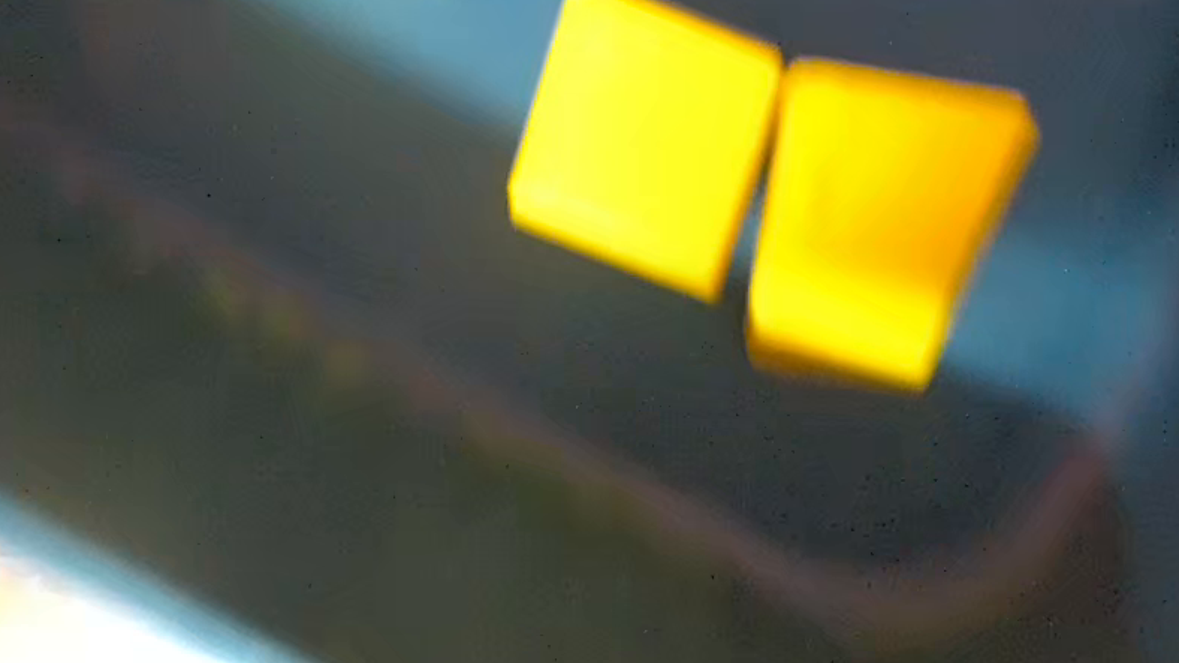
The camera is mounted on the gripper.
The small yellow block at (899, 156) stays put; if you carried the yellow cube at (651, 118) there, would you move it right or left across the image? right
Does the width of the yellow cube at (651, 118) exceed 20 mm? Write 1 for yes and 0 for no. 1
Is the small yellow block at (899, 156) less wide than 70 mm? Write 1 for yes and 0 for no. 1
